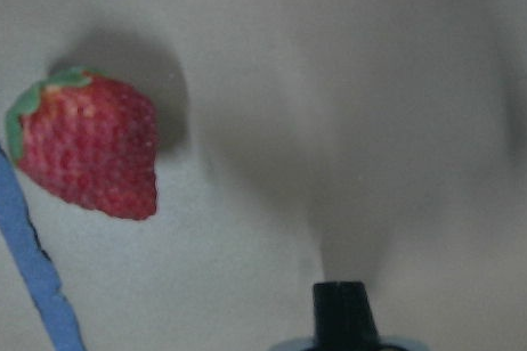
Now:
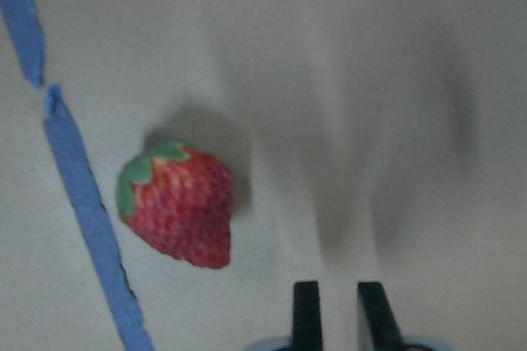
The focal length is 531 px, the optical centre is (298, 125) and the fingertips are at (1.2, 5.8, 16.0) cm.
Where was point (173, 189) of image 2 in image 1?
[68, 119]
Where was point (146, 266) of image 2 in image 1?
[58, 221]
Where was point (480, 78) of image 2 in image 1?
out of view
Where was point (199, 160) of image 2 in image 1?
[103, 85]
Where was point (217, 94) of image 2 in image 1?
[137, 14]
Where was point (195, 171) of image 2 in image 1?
[98, 98]
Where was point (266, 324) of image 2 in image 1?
[209, 287]
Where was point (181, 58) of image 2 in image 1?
out of view
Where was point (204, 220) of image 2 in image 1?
[113, 156]
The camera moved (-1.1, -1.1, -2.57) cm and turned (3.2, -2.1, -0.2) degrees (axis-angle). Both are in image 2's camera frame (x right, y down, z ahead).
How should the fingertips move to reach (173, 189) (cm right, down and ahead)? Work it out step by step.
Same point in image 1: (68, 119)
Lens distortion: small
With the camera's turn undone = (68, 119) rotated by (-3.2, 2.1, 0.2) degrees = (91, 148)
Parallax in x = 91 - 173 = -82 px
Pixels from centre = 91 - 298 = -207 px
Depth = (focal length * move right - pixels from centre * move ahead) / parallax = (531 * (-1.1) - (-207) * (-2.57)) / (-82) = (-584.1 - 531.99) / (-82) = -1116.09 / (-82) = 13.6 cm
Right of the camera = (x - centre x) * depth / focal length = (173 - 298) * 13.6 / 531 = -3.2 cm
Down from the camera = (y - centre y) * depth / focal length = (189 - 125) * 13.6 / 531 = 1.6 cm
Offset = (right, down, depth) - fingertips = (-3.2, 1.6, 13.6) - (1.2, 5.8, 16.0) = (-4.4, -4.2, -2.4) cm
Between the fingers? no
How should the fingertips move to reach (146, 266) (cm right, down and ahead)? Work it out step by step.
Same point in image 1: (58, 221)
Lens distortion: small
With the camera's turn undone = (58, 221) rotated by (-3.2, 2.1, 0.2) degrees = (78, 249)
Parallax in x = 78 - 146 = -68 px
Pixels from centre = 78 - 298 = -220 px
Depth = (focal length * move right - pixels from centre * move ahead) / parallax = (531 * (-1.1) - (-220) * (-2.57)) / (-68) = (-584.1 - 565.4) / (-68) = -1149.5 / (-68) = 16.9 cm
Right of the camera = (x - centre x) * depth / focal length = (146 - 298) * 16.9 / 531 = -4.8 cm
Down from the camera = (y - centre y) * depth / focal length = (266 - 125) * 16.9 / 531 = 4.5 cm
Offset = (right, down, depth) - fingertips = (-4.8, 4.5, 16.9) - (1.2, 5.8, 16.0) = (-6.0, -1.3, 0.9) cm
Between the fingers? no
